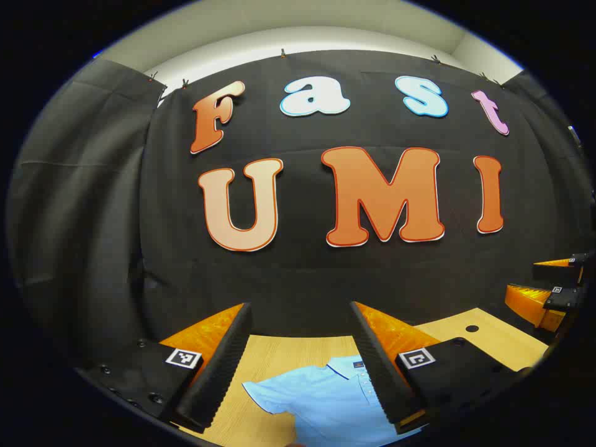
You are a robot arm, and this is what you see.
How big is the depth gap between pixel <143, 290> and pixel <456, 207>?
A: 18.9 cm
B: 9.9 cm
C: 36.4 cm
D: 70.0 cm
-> B
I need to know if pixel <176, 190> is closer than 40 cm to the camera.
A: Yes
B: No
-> B
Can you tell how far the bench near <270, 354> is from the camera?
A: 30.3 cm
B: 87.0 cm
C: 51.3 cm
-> C
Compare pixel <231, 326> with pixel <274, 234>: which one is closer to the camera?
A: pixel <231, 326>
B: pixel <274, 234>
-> A
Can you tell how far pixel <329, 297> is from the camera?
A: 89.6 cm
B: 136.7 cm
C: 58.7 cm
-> C
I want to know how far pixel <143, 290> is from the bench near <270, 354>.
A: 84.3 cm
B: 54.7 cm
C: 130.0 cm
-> B
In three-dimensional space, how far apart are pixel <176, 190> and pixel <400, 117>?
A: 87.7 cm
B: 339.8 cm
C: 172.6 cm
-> A
